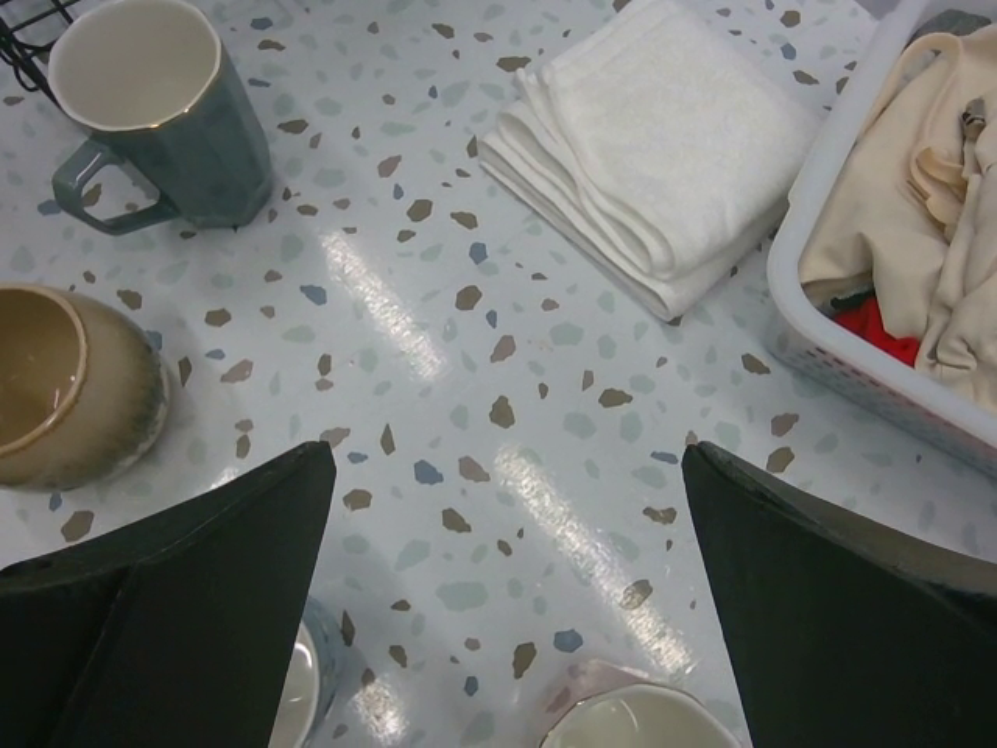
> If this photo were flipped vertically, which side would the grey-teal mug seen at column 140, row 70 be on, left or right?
Left
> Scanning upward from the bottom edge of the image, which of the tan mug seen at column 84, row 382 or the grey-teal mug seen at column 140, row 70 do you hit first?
The tan mug
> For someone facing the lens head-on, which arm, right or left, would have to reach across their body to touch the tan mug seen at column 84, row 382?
Left
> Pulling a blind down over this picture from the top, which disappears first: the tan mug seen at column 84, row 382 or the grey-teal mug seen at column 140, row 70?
The grey-teal mug
